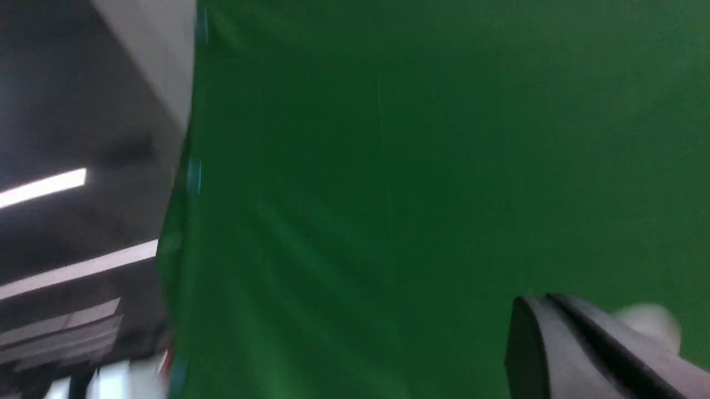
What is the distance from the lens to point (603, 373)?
0.283 ft

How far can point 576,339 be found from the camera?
0.096 meters

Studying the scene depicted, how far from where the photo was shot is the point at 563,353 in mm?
91
